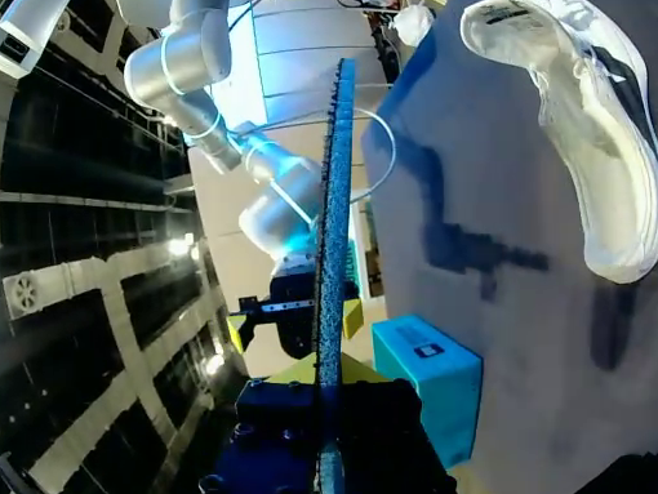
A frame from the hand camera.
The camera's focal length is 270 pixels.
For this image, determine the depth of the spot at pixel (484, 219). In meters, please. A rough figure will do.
Approximately 0.39 m
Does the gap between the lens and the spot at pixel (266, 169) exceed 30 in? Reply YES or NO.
NO
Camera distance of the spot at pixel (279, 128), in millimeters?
Approximately 2085 mm
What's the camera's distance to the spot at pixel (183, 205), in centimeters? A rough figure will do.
Approximately 585 cm
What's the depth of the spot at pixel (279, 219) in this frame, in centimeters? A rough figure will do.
Approximately 46 cm
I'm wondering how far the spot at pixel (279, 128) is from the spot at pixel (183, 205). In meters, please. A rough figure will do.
Approximately 4.86 m
